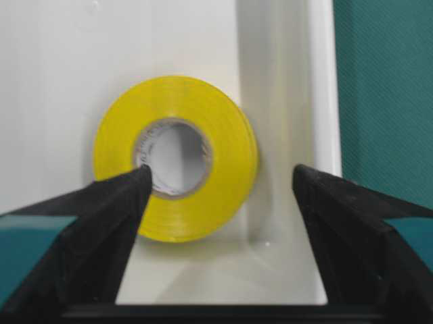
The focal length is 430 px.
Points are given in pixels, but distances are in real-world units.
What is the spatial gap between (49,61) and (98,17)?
0.112 feet

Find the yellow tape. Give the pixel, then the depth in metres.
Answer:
(176, 158), 0.202 metres

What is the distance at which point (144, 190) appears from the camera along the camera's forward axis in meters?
0.157

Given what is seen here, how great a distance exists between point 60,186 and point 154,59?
3.14 inches

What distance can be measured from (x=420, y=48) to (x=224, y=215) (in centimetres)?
11.4

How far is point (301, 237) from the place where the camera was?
0.592 ft

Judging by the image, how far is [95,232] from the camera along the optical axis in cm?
11.4

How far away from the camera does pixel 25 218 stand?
0.345 ft

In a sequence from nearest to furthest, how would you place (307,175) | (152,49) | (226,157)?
(307,175)
(226,157)
(152,49)

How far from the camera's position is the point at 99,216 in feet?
0.378

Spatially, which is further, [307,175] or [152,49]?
[152,49]

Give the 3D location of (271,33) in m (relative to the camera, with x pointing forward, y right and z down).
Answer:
(0.198, 0.028, -0.058)

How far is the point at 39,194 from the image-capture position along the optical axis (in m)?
0.220

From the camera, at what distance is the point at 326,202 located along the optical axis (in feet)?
0.425

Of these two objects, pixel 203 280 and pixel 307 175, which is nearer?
pixel 307 175

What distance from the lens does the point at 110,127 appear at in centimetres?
19.2

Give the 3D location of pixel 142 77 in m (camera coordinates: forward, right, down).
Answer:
(0.211, -0.033, -0.040)

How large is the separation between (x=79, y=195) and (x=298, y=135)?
0.090 meters
